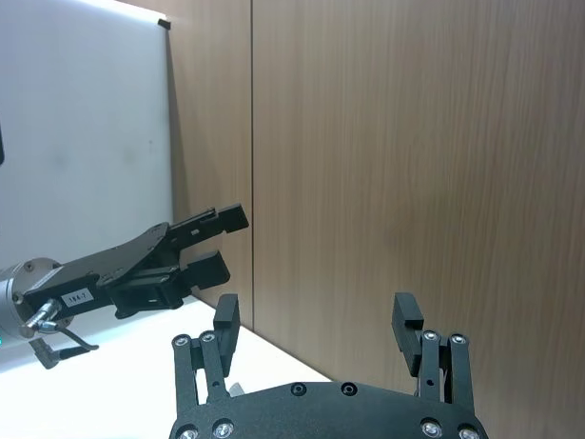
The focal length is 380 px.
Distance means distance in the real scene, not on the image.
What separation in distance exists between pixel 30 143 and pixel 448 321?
2.665 feet

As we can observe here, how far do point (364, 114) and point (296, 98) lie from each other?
0.136 metres

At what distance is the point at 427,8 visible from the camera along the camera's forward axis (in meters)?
0.417

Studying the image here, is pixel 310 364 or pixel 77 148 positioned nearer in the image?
pixel 310 364

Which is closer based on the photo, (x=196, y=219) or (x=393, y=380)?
(x=196, y=219)

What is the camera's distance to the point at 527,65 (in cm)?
35.5

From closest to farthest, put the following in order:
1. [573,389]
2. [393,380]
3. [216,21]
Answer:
[573,389], [393,380], [216,21]

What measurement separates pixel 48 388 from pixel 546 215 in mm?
710

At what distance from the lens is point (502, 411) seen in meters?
0.415

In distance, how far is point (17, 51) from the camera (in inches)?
27.60

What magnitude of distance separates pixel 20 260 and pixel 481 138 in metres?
0.855

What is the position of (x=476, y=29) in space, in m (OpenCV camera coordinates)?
(0.190, -0.197, 0.384)

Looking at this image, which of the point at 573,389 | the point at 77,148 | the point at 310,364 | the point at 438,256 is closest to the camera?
the point at 573,389

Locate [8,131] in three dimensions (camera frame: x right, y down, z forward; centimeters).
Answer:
(-54.6, -16.8, 71.1)

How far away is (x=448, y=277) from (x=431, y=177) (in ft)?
0.398

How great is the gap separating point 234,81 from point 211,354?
646 mm

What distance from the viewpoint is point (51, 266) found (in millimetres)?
278

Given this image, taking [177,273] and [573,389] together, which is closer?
[177,273]

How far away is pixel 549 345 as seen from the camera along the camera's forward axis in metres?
0.373

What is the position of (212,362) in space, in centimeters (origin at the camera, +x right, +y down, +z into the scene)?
(-3.0, 5.4, 14.2)

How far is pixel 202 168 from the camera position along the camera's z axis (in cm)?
84.1

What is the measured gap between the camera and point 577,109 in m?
0.331

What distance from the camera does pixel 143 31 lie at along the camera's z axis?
2.740 feet
